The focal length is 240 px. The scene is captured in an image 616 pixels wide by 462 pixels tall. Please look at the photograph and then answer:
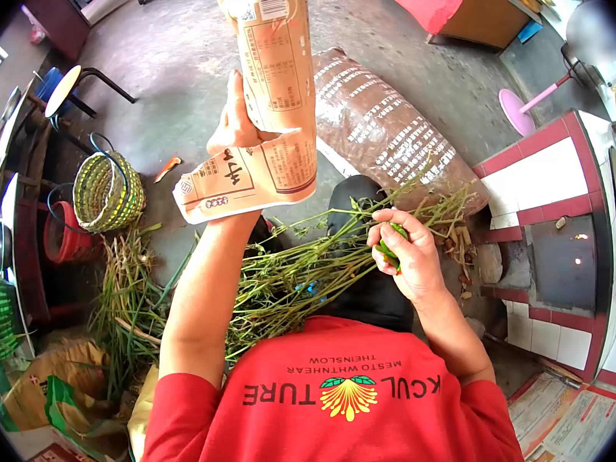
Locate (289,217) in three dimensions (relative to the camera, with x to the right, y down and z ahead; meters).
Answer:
(-0.067, -0.051, 0.867)

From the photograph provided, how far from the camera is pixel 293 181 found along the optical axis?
21.9cm

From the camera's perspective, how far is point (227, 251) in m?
0.243

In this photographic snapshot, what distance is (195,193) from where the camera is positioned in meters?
0.224

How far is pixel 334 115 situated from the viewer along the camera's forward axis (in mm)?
643

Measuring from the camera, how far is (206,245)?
24.5 centimetres

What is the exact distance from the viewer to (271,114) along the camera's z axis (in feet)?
0.540

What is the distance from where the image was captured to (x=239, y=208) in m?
0.241

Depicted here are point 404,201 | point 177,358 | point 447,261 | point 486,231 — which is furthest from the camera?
point 447,261

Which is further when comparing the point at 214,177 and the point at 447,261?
the point at 447,261

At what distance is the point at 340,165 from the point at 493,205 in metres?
0.596

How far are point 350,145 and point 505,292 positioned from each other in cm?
84.4

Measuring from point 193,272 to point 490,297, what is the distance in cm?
110.2

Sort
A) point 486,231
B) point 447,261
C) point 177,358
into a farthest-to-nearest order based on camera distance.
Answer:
point 447,261 > point 486,231 > point 177,358

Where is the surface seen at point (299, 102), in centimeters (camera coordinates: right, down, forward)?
(-0.6, -9.2, 15.2)

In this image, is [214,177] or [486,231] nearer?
[214,177]

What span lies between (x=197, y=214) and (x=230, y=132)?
93 mm

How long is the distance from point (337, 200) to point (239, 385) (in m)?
0.364

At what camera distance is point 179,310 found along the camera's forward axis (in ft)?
0.749

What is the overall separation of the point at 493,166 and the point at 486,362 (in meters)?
0.711

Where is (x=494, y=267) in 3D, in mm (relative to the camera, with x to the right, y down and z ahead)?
(799, 155, 776)

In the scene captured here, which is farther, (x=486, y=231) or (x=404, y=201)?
(x=486, y=231)

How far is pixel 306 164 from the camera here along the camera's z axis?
0.682 ft
